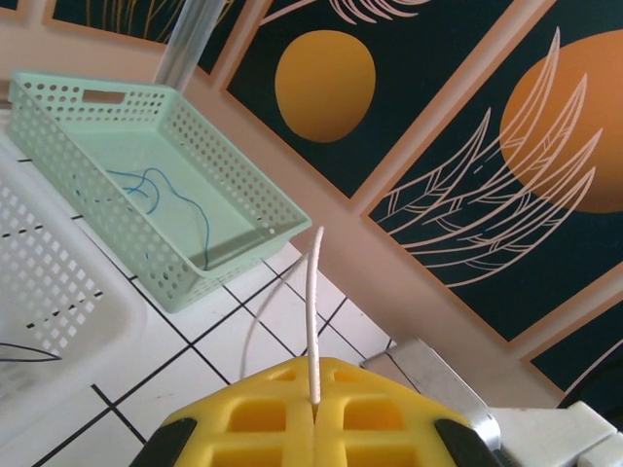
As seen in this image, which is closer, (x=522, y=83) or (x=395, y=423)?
(x=395, y=423)

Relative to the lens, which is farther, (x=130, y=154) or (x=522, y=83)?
(x=130, y=154)

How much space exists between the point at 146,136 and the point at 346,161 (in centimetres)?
33.6

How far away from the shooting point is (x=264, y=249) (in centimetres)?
46.7

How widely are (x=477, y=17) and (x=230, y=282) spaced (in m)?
0.492

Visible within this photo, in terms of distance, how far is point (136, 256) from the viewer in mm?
416

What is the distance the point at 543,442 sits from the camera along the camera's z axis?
0.336 feet

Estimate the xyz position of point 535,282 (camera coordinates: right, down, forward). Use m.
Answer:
(0.345, 0.072, 0.583)

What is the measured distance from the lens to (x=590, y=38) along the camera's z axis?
47.9 centimetres

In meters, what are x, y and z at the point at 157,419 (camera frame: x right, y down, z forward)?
(-0.134, 0.162, 0.336)

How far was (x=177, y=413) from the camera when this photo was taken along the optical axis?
0.066 meters

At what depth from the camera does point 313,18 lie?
612 millimetres

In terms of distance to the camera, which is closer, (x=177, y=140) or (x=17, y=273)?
(x=17, y=273)

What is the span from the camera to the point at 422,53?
56.1 centimetres

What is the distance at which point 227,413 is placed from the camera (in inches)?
2.64

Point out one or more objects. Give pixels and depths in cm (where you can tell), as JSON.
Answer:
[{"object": "blue cable", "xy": [159, 195]}, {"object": "mint basket", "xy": [243, 209], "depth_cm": 63.4}, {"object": "pale white cable", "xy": [312, 322]}]

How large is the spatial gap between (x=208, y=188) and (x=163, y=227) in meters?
0.148

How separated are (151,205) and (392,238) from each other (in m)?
0.384
